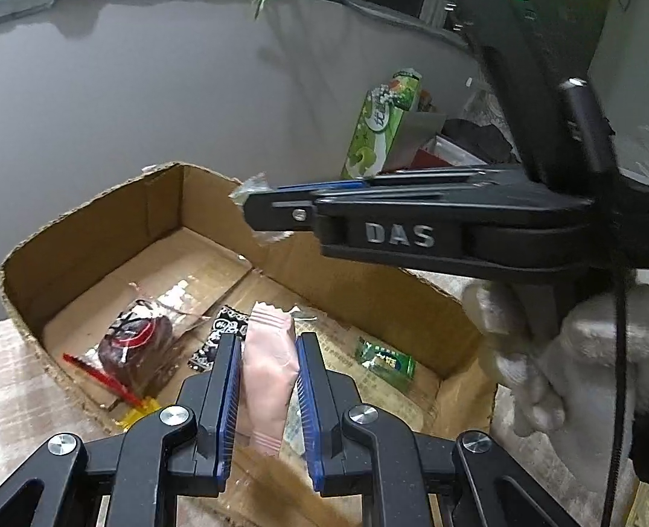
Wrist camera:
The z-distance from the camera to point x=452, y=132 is 940 millimetres.
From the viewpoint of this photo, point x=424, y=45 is 798 millimetres away.
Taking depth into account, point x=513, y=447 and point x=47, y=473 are 274 millimetres apart.
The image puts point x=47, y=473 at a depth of 49 millimetres.
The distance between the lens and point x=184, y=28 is 454 millimetres.
